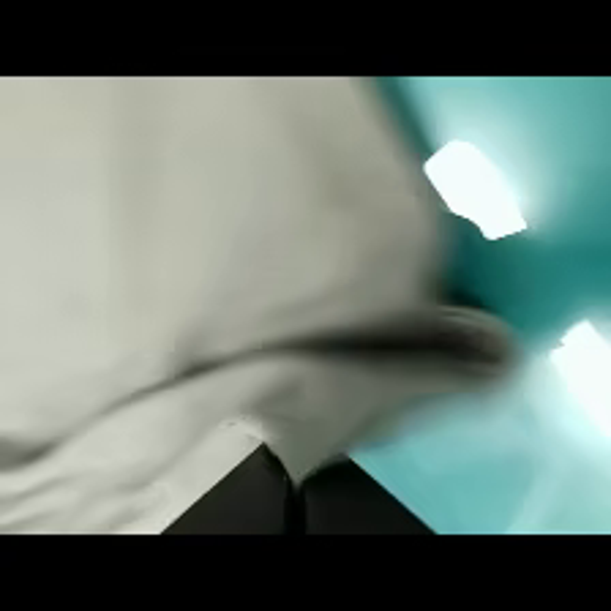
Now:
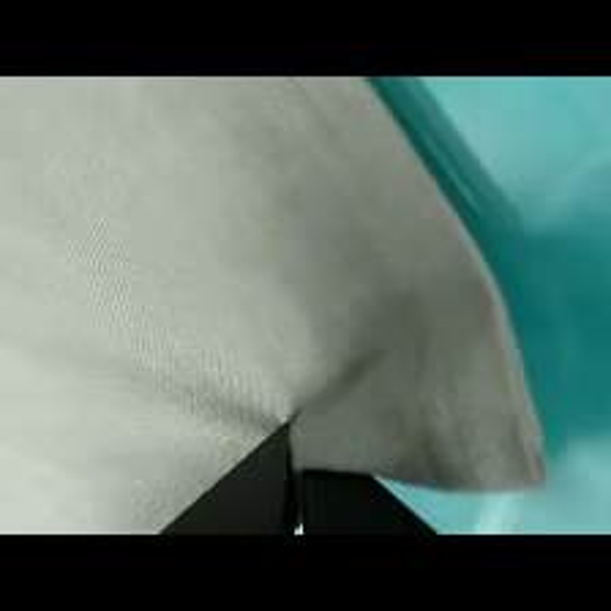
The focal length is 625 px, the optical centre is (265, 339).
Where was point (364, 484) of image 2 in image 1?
on the gripper
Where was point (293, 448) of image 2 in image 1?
on the gripper
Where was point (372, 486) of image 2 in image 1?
on the gripper
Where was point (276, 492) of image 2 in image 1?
on the gripper
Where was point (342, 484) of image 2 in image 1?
on the gripper
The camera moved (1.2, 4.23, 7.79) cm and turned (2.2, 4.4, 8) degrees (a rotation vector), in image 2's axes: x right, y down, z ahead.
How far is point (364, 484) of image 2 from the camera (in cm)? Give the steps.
Match in image 1: it moves with the camera, so can't triangulate
Estimated depth ≈ 12.4 cm
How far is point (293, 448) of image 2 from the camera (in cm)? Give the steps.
Match in image 1: it moves with the camera, so can't triangulate
Estimated depth ≈ 14.8 cm
